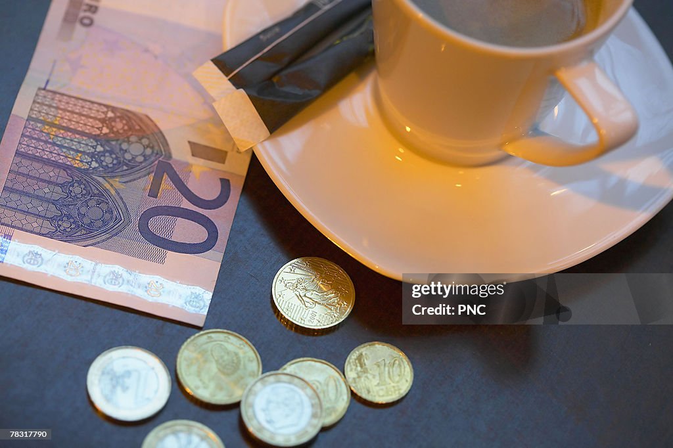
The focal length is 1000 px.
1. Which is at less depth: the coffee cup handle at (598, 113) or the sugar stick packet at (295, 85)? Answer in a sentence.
The coffee cup handle at (598, 113) and the sugar stick packet at (295, 85) differ in depth, and the closer of them is the coffee cup handle.
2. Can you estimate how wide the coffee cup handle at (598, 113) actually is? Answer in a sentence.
The span of the coffee cup handle at (598, 113) from edge to edge is 27mm.
